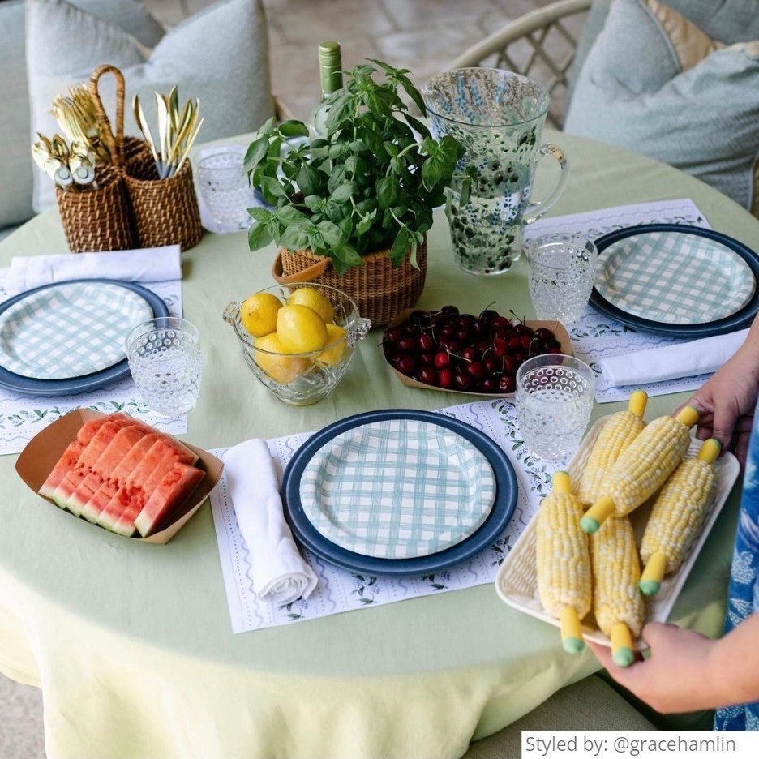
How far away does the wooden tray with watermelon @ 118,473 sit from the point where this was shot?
The camera is 150.4 cm from the wooden tray with watermelon @ 118,473.

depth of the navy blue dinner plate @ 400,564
Approximately 144.6 cm.

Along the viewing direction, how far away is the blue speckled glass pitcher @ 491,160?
179.2 cm or so.

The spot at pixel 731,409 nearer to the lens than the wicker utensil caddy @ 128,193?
yes

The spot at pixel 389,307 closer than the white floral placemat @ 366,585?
no

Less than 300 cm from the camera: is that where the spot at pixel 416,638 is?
yes

